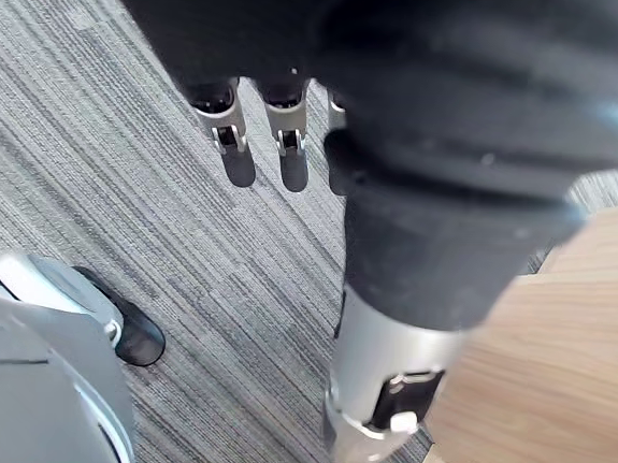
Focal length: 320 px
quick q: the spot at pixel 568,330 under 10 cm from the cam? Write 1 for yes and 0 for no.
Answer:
0
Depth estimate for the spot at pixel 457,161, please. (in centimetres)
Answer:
4.2
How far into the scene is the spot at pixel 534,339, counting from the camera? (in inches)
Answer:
13.3
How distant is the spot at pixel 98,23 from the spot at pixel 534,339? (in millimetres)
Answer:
803
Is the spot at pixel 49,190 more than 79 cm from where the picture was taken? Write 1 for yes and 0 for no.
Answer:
0
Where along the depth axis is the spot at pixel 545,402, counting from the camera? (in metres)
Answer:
0.363
